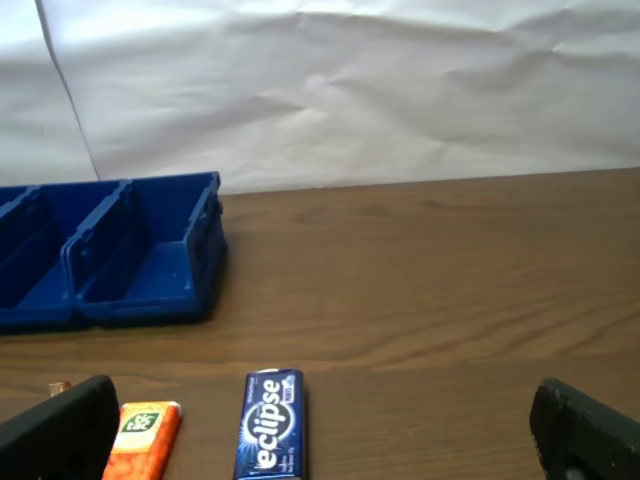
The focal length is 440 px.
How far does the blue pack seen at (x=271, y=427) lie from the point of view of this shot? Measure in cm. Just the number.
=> 26.0
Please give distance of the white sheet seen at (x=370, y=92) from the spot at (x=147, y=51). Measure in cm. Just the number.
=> 27.3
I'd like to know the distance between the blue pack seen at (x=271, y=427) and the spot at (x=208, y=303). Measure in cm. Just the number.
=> 15.7
